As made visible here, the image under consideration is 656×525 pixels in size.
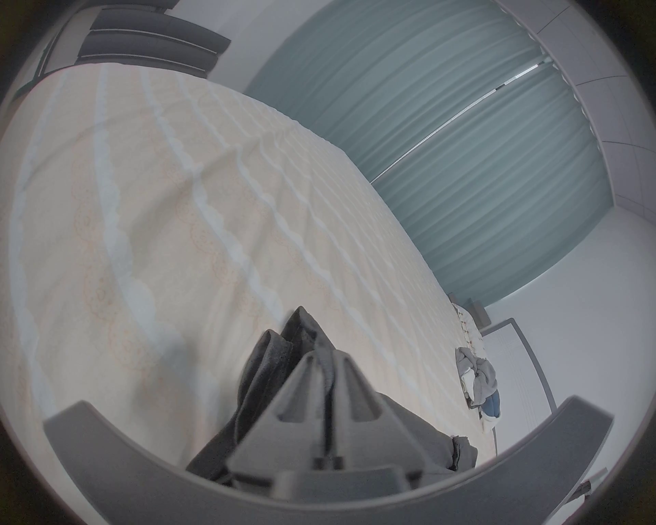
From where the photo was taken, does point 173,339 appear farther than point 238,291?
No

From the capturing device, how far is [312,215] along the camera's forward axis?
0.831ft

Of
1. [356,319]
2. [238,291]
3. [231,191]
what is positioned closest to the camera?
[238,291]

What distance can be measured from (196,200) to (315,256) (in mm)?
135

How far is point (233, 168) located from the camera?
0.570 ft

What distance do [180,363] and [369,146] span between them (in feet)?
5.18

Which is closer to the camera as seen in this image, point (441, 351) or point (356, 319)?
point (356, 319)

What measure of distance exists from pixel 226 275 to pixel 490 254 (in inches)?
75.31

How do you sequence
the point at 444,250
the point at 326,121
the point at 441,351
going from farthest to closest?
the point at 444,250 > the point at 326,121 > the point at 441,351

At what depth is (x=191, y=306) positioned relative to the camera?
0.288 ft

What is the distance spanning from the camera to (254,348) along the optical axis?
0.10 m

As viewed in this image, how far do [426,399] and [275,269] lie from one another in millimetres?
313

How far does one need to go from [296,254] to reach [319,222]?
9.2cm

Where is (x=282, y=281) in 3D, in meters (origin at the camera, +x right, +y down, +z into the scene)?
(-0.038, 0.017, 0.152)

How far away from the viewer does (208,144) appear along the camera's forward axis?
0.16 meters

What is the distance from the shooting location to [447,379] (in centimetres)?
34.3

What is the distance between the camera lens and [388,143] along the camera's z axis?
46.50 inches

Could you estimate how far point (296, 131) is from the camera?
0.49m

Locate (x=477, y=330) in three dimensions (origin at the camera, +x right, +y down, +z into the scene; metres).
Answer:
(1.128, 0.508, 1.030)

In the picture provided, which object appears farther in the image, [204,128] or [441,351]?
[441,351]

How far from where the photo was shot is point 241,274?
12.5 cm

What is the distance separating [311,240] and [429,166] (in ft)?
4.70

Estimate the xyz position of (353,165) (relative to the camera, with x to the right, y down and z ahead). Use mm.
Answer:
(186, -670, 1123)
